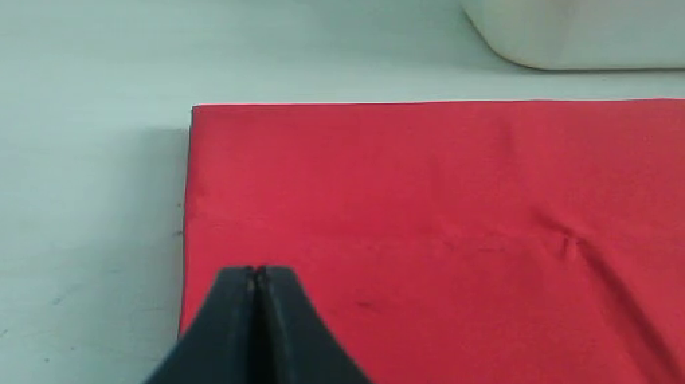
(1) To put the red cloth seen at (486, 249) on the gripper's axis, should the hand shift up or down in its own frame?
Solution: Down.
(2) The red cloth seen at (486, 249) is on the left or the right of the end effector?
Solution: Right.
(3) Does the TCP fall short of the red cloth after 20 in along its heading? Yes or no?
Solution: No.
